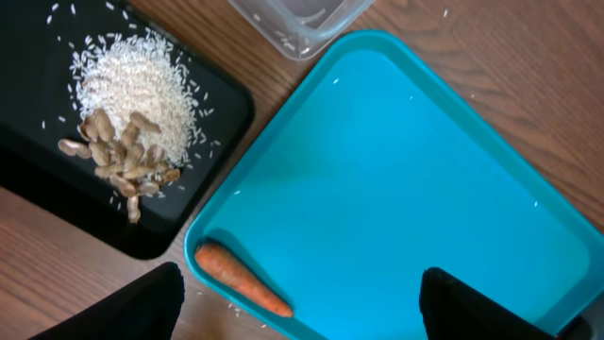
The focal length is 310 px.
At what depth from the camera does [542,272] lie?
35.3 centimetres

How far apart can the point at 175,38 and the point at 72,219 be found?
0.641ft

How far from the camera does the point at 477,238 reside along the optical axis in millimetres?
338

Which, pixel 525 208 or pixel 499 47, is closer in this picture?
pixel 499 47

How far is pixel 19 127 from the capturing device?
0.280 meters

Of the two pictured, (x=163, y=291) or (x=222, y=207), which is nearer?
(x=163, y=291)

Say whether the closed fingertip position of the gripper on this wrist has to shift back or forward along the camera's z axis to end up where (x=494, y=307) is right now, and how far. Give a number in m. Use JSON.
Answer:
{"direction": "back", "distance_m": 0.028}

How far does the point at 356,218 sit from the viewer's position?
322 mm

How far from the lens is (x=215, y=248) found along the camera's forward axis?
29.8cm

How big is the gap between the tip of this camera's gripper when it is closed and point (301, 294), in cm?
26.5

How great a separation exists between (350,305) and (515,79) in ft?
0.961

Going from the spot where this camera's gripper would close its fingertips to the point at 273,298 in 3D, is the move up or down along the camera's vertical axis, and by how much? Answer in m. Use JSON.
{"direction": "down", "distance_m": 0.101}

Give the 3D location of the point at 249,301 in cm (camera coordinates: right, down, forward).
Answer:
(-5.7, 14.0, 32.7)

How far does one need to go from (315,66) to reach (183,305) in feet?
0.940

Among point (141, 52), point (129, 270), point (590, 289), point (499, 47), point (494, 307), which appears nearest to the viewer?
point (494, 307)

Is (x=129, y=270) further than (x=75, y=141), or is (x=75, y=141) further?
(x=129, y=270)

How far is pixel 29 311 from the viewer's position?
1.063ft

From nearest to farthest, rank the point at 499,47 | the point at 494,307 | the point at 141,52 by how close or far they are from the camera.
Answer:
the point at 494,307 < the point at 141,52 < the point at 499,47

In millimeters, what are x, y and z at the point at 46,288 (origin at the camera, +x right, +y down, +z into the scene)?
(-270, 124, 320)

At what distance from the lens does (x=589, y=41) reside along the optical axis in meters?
0.297

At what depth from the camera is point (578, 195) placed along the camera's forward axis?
33.6cm

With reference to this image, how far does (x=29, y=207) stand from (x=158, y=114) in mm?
162

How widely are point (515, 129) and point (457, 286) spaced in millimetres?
305

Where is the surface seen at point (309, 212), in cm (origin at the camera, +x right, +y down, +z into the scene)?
(0.6, 4.2, 31.7)

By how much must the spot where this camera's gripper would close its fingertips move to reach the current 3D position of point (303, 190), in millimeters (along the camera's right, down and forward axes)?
(2, -14, 216)

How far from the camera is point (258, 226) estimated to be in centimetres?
31.7

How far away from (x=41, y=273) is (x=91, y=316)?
35.1 centimetres
